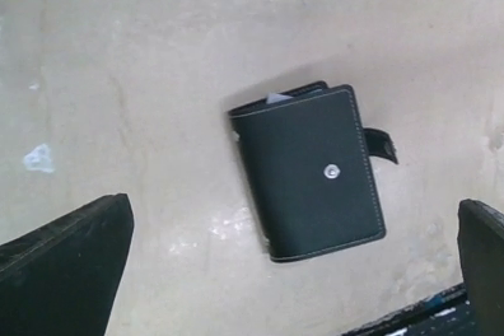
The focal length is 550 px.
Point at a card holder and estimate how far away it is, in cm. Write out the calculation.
Position in the image: (307, 145)
Opposite edges: (249, 188), (394, 147)
Span in the image = √((394 − 249)² + (188 − 147)²) = 151 px
Real span ≈ 10.1 cm
Depth = focal length × real span / span in the image = 550 × 10.1 / 151 = 36.8 cm
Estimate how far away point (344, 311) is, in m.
0.401
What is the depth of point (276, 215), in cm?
34.9
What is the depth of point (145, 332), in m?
0.346
